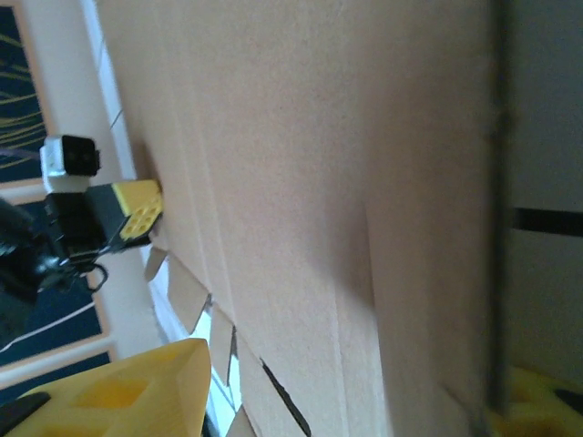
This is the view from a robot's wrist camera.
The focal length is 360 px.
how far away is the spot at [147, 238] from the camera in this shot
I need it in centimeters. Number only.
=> 41.0
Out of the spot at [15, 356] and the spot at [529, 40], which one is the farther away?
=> spot at [15, 356]
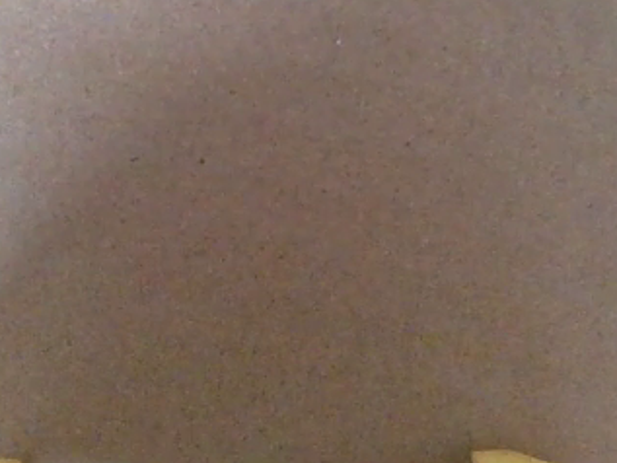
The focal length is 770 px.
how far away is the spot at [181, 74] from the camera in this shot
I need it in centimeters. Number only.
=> 8.2
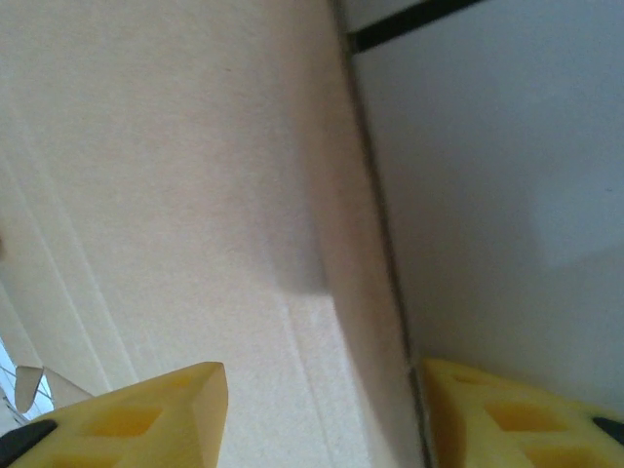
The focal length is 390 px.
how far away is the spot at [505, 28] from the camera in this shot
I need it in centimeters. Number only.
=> 6.0
